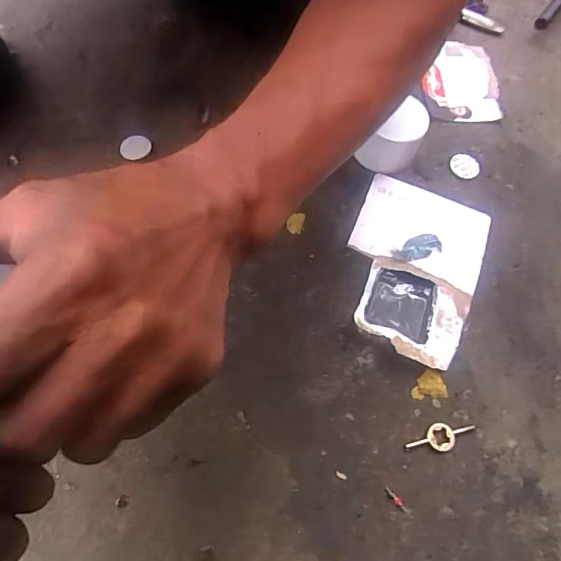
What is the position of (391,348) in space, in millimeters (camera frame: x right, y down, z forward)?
(81, 50, 333)

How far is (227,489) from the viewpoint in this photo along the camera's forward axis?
0.965 feet

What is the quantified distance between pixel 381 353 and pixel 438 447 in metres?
0.072

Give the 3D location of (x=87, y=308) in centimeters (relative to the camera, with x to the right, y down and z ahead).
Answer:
(-5.4, 0.8, 12.6)

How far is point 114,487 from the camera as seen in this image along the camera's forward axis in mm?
293

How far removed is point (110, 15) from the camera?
0.481 m

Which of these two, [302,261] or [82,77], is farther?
[82,77]

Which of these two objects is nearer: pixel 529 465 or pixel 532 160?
pixel 529 465

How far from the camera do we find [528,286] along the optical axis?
0.375m

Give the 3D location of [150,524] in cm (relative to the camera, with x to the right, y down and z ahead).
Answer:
(-8.1, 15.3, 28.4)

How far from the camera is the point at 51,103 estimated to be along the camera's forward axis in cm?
41.9

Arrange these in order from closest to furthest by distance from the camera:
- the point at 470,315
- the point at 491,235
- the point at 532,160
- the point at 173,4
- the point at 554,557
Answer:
the point at 554,557
the point at 470,315
the point at 491,235
the point at 532,160
the point at 173,4

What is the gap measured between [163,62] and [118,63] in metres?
0.045

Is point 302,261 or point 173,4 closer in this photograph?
point 302,261

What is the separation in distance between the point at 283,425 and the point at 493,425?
0.148m

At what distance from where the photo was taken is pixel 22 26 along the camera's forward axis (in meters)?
0.462

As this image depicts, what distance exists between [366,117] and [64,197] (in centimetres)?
15.2

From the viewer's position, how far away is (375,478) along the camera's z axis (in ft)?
0.993

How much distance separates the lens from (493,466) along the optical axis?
311 millimetres

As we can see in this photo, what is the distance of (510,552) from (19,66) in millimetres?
571

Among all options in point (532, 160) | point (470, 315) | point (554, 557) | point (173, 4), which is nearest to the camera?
point (554, 557)

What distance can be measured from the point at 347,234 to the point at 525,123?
23.9 centimetres

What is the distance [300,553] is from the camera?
28.1cm
